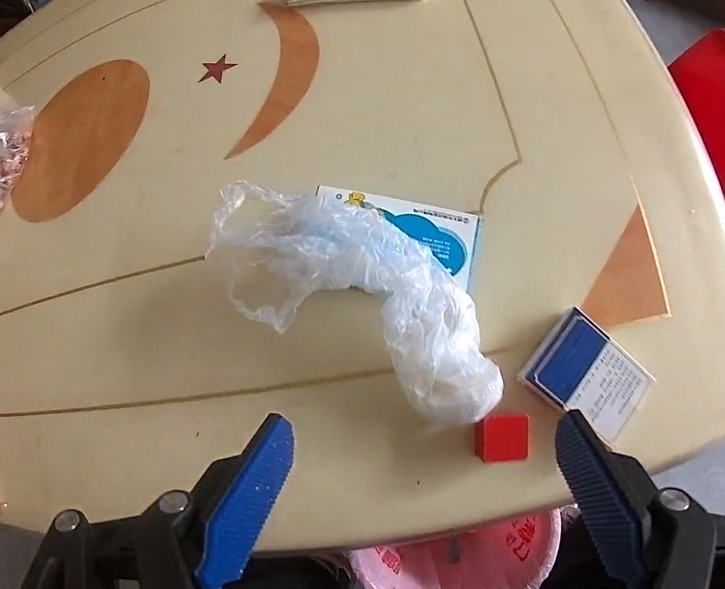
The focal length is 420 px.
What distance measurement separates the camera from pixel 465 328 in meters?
0.23

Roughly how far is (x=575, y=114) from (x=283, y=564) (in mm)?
637

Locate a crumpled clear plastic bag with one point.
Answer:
(361, 284)

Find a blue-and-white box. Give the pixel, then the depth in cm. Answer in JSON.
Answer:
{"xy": [586, 382], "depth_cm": 23.4}

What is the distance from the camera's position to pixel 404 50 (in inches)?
12.67

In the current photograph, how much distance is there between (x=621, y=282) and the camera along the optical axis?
26.8 centimetres

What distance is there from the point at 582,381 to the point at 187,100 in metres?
0.40

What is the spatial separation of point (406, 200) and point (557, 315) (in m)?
0.13

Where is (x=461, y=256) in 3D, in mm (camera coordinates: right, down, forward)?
(63, -25, 260)

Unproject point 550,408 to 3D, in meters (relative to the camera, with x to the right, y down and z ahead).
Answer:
(0.127, 0.078, 0.255)

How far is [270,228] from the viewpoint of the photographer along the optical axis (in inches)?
8.78

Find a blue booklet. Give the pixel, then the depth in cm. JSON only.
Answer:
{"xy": [435, 230], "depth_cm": 26.4}

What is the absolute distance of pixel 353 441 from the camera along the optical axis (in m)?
0.26

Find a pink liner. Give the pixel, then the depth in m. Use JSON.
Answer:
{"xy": [462, 573], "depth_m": 0.494}

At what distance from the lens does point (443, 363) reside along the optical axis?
21.9 cm

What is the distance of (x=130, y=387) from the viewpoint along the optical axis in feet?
0.92

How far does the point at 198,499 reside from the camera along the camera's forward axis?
80 millimetres

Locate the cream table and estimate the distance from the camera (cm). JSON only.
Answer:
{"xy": [361, 102], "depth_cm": 31.2}

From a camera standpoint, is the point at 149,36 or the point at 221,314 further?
the point at 149,36

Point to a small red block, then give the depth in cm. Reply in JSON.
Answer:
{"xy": [500, 437], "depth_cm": 22.5}

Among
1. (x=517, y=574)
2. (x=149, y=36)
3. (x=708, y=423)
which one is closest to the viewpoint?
(x=708, y=423)

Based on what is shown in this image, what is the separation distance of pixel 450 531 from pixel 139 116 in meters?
0.44

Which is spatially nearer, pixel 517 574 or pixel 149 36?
pixel 149 36
